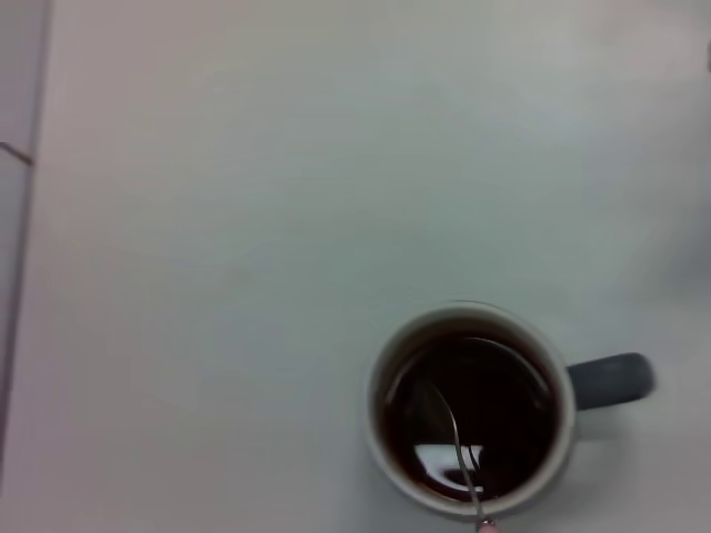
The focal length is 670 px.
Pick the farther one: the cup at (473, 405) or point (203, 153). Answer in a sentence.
Point (203, 153) sits farther back.

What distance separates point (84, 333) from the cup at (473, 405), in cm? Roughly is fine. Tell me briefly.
22cm

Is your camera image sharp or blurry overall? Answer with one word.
Blurry

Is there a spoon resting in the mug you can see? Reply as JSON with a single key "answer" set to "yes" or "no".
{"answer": "yes"}

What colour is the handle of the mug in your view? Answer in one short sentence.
The mug's handle is dark grey.

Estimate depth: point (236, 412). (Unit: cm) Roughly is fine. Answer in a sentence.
Its depth is about 36cm.

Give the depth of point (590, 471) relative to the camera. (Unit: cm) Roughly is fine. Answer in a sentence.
That's 32cm.

